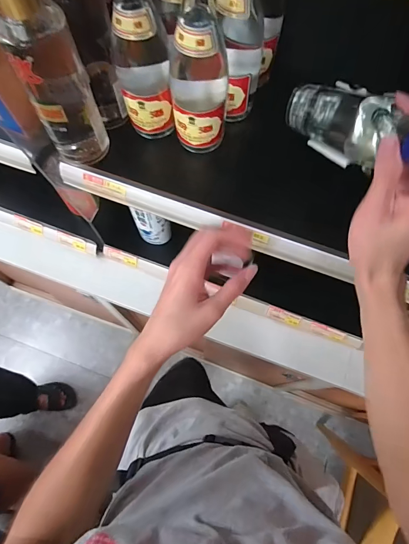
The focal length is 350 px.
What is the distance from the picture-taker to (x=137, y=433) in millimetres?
578

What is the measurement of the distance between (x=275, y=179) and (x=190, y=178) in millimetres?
138

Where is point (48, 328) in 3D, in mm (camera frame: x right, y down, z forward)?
(-653, 235, 1491)

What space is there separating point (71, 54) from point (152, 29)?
0.300ft

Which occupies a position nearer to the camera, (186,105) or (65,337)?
(186,105)

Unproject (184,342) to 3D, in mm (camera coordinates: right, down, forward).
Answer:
(-19, 69, 347)

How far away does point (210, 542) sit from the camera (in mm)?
279

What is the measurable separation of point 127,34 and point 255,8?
0.153m

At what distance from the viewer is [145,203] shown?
0.489 metres

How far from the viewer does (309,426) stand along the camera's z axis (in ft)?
4.513

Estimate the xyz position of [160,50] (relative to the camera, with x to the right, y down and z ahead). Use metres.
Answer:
(-0.050, -0.254, 0.400)

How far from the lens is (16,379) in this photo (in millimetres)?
977

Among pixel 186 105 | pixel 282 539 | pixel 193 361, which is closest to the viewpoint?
pixel 282 539

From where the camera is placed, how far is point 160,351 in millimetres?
341

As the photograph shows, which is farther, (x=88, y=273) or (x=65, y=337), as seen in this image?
(x=65, y=337)

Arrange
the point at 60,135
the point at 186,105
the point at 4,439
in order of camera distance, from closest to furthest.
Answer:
the point at 186,105
the point at 60,135
the point at 4,439

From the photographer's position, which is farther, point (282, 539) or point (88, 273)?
point (88, 273)

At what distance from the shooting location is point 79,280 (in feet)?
3.455

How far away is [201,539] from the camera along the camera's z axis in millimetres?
283

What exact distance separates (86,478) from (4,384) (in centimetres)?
73.2

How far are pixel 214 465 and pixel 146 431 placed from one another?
0.199 m

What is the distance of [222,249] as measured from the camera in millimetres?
379

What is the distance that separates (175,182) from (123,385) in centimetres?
33.9
